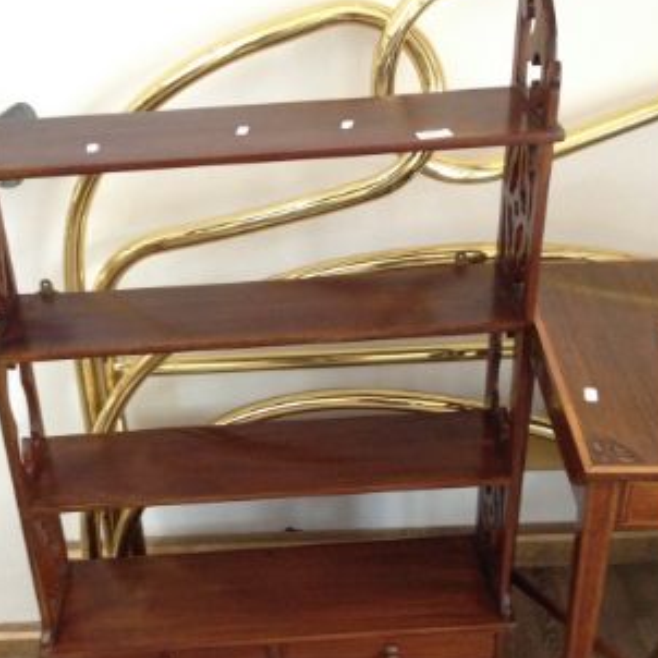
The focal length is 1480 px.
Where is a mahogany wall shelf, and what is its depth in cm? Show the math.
Location: (260, 312)
Opposite edges: (3, 330), (513, 299)
Apparent size = √((513 - 3)² + (330 - 299)²) = 511 px
True size ≈ 57.0 cm
Distance from the camera = focal length × true size / apparent size = 1480 × 57.0 / 511 = 165.1 cm
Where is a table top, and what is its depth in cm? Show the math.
Location: (608, 362)
Opposite edges: (595, 264), (626, 478)
Apparent size = √((626 - 595)² + (478 - 264)²) = 216 px
True size ≈ 24.1 cm
Distance from the camera = focal length × true size / apparent size = 1480 × 24.1 / 216 = 165.1 cm
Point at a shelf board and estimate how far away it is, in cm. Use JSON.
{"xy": [258, 136], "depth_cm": 154.3}
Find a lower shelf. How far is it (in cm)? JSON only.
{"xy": [275, 641], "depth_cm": 181.0}
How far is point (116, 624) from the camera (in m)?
1.85
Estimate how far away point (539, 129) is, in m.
1.50
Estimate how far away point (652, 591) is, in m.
2.10
